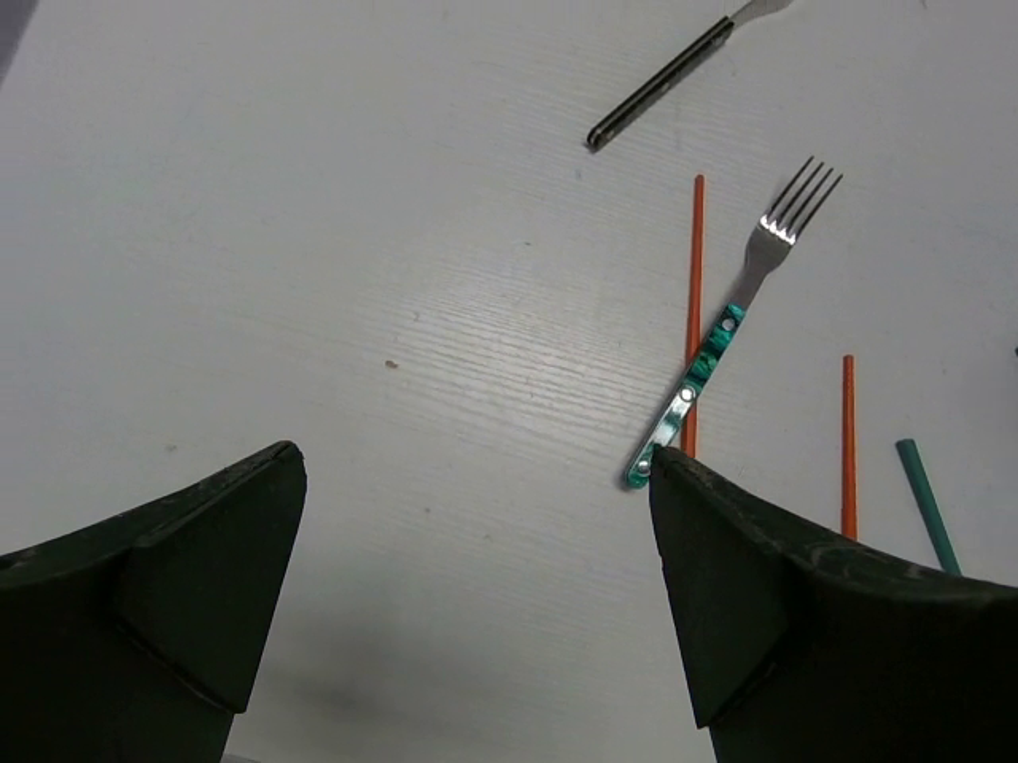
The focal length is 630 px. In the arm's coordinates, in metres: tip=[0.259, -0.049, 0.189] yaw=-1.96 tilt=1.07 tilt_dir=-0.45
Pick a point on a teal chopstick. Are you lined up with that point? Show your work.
Teal chopstick: at (907, 445)
Where the gripper would land if lowered straight down: (449, 480)
Offset right in the picture ≈ 0.253 m
Offset up in the picture ≈ 0.021 m
Picture right, in the arm's axes = (cos(yaw), sin(yaw)) = (cos(-1.96), sin(-1.96)) = (-0.379, -0.925)
Picture up, in the arm's axes = (-sin(yaw), cos(yaw)) = (0.925, -0.379)
Move = offset right · picture right + offset up · picture up = 0.253 · (-0.379, -0.925) + 0.021 · (0.925, -0.379) = (-0.076, -0.242) m
New position = tip + move = (0.259, -0.049) + (-0.076, -0.242) = (0.183, -0.291) m
Distance to move = √((-0.076)² + (-0.242)²) = 0.254 m
Lined up (within 0.02 m)? 0.254 ≥ 0.02, so no
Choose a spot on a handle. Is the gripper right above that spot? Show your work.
Handle: at (694, 380)
Where the gripper would land if lowered straight down: (449, 480)
Offset right in the picture ≈ 0.129 m
Offset up in the picture ≈ 0.053 m
Picture right, in the arm's axes = (cos(yaw), sin(yaw)) = (cos(-1.96), sin(-1.96)) = (-0.379, -0.925)
Picture up, in the arm's axes = (-sin(yaw), cos(yaw)) = (0.925, -0.379)
Move = offset right · picture right + offset up · picture up = 0.129 · (-0.379, -0.925) + 0.053 · (0.925, -0.379) = (0.000, -0.139) m
New position = tip + move = (0.259, -0.049) + (0.000, -0.139) = (0.259, -0.188) m
Distance to move = √(0.000² + (-0.139)²) = 0.139 m
Lined up (within 0.02 m)? 0.139 ≥ 0.02, so no
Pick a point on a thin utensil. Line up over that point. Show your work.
Thin utensil: at (783, 223)
Where the gripper would land if lowered straight down: (449, 480)
Offset right in the picture ≈ 0.191 m
Offset up in the picture ≈ 0.149 m
Picture right, in the arm's axes = (cos(yaw), sin(yaw)) = (cos(-1.96), sin(-1.96)) = (-0.379, -0.925)
Picture up, in the arm's axes = (-sin(yaw), cos(yaw)) = (0.925, -0.379)
Move = offset right · picture right + offset up · picture up = 0.191 · (-0.379, -0.925) + 0.149 · (0.925, -0.379) = (0.065, -0.233) m
New position = tip + move = (0.259, -0.049) + (0.065, -0.233) = (0.324, -0.282) m
Distance to move = √(0.065² + (-0.233)²) = 0.242 m
Lined up to begin with (within 0.02 m)? 0.242 ≥ 0.02, so no
